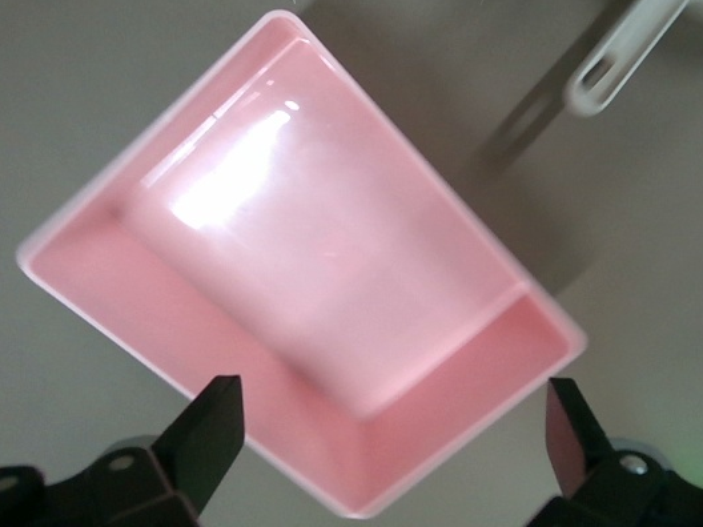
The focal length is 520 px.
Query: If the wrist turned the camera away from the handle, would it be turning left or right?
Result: left
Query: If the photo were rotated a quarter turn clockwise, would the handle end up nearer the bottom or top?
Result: bottom
